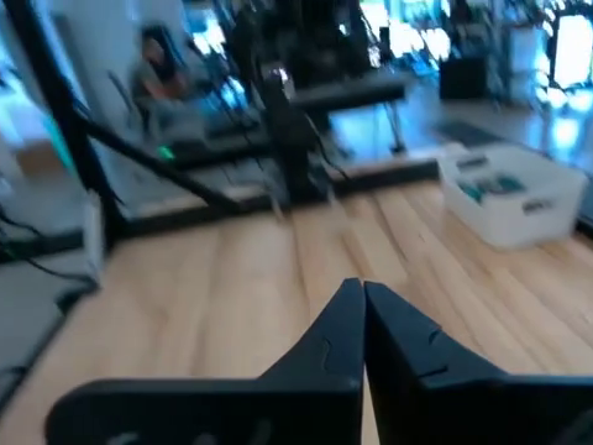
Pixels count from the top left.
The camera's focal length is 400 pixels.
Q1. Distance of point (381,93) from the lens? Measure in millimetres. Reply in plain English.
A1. 1096 millimeters, roughly.

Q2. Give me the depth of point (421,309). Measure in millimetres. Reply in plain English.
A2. Roughly 451 millimeters from the viewpoint.

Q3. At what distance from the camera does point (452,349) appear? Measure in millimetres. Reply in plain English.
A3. I'd estimate 66 millimeters.

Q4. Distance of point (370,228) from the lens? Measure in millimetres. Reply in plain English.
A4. It's roughly 645 millimeters from the lens.

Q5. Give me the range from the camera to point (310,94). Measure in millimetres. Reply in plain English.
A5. Maybe 1076 millimeters.

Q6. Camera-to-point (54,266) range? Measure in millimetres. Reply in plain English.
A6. Close to 723 millimeters.

